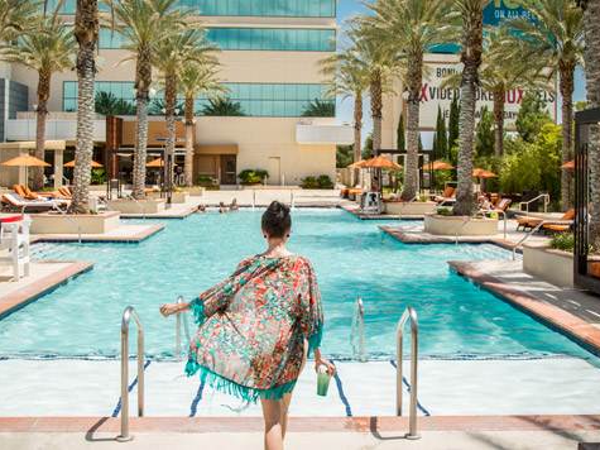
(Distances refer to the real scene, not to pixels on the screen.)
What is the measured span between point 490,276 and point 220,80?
49759 mm

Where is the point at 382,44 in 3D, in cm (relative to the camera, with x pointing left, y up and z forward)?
(-416, 913, 3576)

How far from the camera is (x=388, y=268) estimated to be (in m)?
15.2

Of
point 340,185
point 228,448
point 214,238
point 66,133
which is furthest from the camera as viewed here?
point 340,185

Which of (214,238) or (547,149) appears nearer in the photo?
(214,238)

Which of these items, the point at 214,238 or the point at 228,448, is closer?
the point at 228,448

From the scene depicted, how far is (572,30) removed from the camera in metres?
28.3

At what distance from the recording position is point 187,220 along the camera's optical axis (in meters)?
28.3

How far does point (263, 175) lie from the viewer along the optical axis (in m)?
65.7

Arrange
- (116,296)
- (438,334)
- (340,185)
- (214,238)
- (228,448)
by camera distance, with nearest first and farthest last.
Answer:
1. (228,448)
2. (438,334)
3. (116,296)
4. (214,238)
5. (340,185)

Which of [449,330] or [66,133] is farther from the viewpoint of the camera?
[66,133]

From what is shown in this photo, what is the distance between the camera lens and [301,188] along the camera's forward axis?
63997 mm

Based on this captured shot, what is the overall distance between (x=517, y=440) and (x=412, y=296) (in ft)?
23.2

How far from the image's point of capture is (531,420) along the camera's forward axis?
5344 mm

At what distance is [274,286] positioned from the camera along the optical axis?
13.1 feet

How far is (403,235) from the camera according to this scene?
66.4ft

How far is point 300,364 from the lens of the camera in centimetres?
403

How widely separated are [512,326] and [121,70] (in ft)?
200

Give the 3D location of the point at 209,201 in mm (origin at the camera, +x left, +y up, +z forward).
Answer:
(5403, 1387, 41584)

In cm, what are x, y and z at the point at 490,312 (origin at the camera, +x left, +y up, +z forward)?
(-286, -132, 1063)

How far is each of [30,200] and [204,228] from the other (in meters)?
8.12

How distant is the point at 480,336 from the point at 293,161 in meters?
58.1

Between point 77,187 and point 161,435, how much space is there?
56.9 ft
